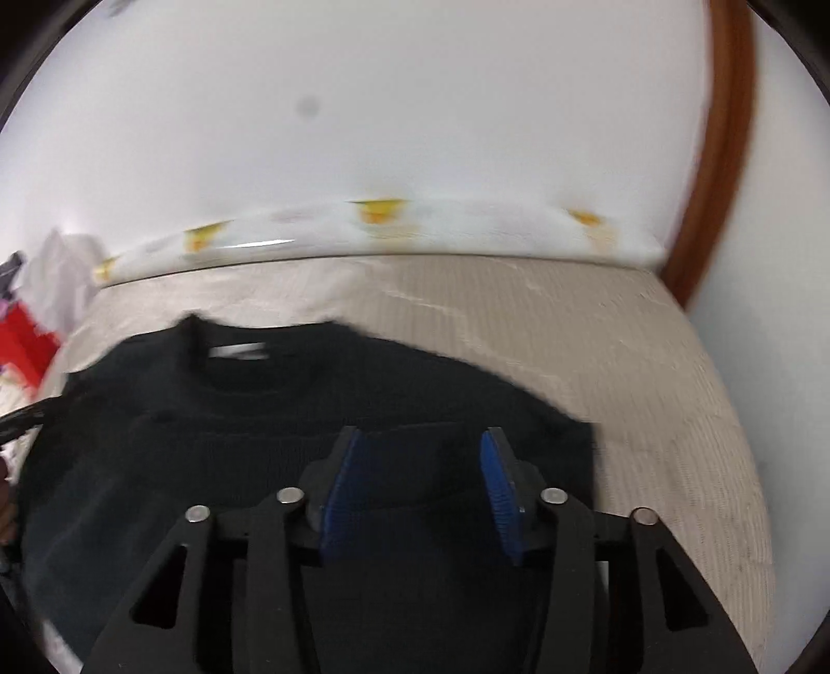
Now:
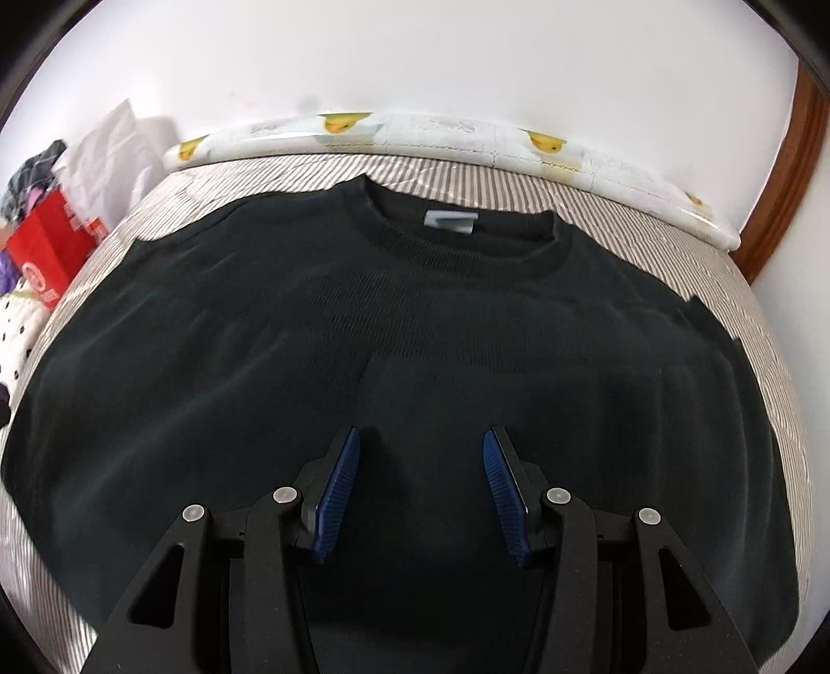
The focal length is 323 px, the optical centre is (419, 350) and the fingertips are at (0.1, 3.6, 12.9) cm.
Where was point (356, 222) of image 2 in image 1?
[178, 365]
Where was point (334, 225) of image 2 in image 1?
[169, 368]
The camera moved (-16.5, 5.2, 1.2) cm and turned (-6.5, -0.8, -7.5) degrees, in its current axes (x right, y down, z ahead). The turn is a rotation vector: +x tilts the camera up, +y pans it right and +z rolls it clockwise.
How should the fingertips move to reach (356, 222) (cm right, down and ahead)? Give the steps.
Match in image 1: (178, 365)
Lens distortion: too large to triangulate
Estimated depth ≈ 21.1 cm
Right of the camera ≈ -4.4 cm
Down from the camera ≈ -9.0 cm
Offset = (right, down, depth) − fingertips = (-4.4, -9.0, 21.1) − (0.1, 3.6, 12.9) = (-4.5, -12.6, 8.2) cm
Between the fingers? no
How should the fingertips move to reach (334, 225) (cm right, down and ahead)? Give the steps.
Match in image 1: (169, 368)
Lens distortion: too large to triangulate
Estimated depth ≈ 21.1 cm
Right of the camera ≈ -6.0 cm
Down from the camera ≈ -8.8 cm
Offset = (right, down, depth) − fingertips = (-6.0, -8.8, 21.1) − (0.1, 3.6, 12.9) = (-6.1, -12.4, 8.2) cm
Between the fingers? no
